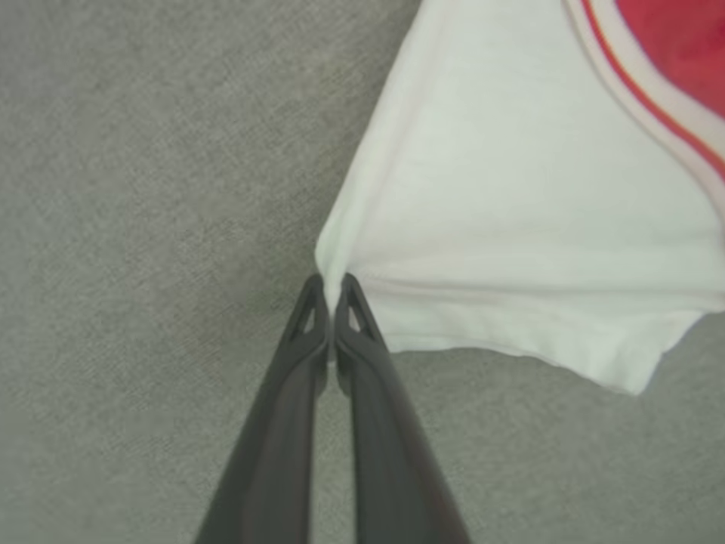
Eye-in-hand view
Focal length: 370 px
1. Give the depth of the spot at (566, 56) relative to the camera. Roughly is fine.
Approximately 11 cm.
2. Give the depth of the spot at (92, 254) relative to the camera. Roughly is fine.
Approximately 12 cm.
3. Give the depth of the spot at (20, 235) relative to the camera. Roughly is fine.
Approximately 12 cm.
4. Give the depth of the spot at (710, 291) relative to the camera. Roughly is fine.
Approximately 12 cm.
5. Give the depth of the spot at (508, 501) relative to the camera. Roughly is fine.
Approximately 16 cm.
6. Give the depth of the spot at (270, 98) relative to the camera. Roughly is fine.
Approximately 11 cm.
